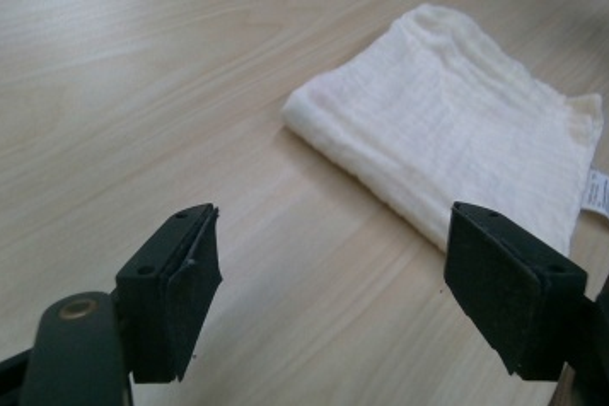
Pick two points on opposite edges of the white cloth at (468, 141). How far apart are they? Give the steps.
True size: about 16.2 cm
Edge pixels: (343, 65), (579, 208)
Apparent size = sqrt((579 - 343)^2 + (208 - 65)^2) = 276 px
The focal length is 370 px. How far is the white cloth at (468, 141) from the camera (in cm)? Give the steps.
Depth = focal length * true size / apparent size = 370 * 16.2 / 276 = 21.7 cm
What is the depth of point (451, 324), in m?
0.168
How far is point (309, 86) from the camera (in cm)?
19.3
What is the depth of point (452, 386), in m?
0.156
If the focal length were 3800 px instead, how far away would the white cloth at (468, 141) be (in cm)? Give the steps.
Depth = focal length * true size / apparent size = 3800 * 16.2 / 276 = 223.0 cm
